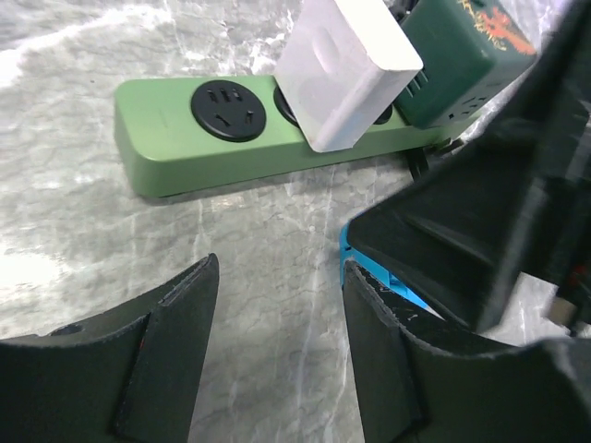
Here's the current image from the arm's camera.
Question: If the photo is cropped starting at the upper edge, would the green power strip be removed before the white adapter located at x=346, y=69?
Answer: no

Question: As the camera sees it, on which side, left or right, is the green power strip free to be touched without a sideways swipe also catching the dark green adapter located at x=463, y=54?
Answer: left

Question: Does a push to the right in the image carry the white adapter located at x=346, y=69 toward or away from the green power strip?
Answer: away from

Question: If you extend the line from the dark green adapter located at x=463, y=54 through the white adapter located at x=346, y=69 beyond the white adapter located at x=346, y=69, does it keep heading right or left horizontally?
Answer: left

Question: If the photo is cropped starting at the upper edge, would the white adapter located at x=346, y=69 be removed before the green power strip?
Answer: yes

